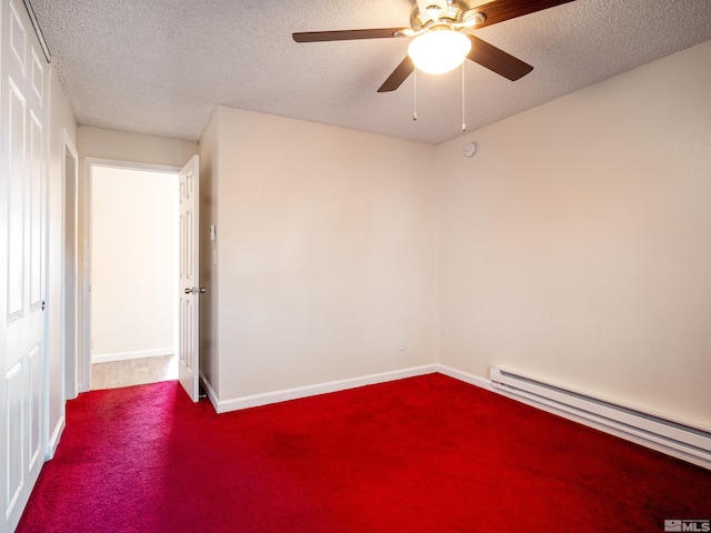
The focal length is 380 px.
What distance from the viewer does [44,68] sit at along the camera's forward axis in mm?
2188

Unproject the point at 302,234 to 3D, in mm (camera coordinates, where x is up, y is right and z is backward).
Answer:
(275, -459, -3299)

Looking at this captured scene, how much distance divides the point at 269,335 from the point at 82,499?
154 cm

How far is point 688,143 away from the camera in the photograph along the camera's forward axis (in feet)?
7.25

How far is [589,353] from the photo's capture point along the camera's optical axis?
269cm

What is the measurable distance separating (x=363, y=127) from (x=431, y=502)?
293cm

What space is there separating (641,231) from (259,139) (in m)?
2.82

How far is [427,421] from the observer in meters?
2.79

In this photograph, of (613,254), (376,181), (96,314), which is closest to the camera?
(613,254)

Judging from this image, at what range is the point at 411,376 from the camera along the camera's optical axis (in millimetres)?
3822

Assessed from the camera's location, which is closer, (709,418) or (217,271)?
(709,418)

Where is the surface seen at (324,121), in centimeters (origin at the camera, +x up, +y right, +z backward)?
(127, -27, -333)

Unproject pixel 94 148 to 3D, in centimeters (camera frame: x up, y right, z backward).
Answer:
(109, -239, -348)

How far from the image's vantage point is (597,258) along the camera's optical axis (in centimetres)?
264

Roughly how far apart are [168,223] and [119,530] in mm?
4068

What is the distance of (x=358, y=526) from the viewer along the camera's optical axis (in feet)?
5.52

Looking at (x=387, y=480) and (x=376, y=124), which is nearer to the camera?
(x=387, y=480)

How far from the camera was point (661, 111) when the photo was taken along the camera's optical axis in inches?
91.1

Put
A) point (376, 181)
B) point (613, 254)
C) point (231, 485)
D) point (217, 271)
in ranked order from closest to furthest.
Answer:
point (231, 485), point (613, 254), point (217, 271), point (376, 181)

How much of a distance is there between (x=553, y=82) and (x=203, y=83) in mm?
2403

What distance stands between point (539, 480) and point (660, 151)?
2.07m

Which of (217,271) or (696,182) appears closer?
(696,182)

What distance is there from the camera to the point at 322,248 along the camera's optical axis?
3395 millimetres
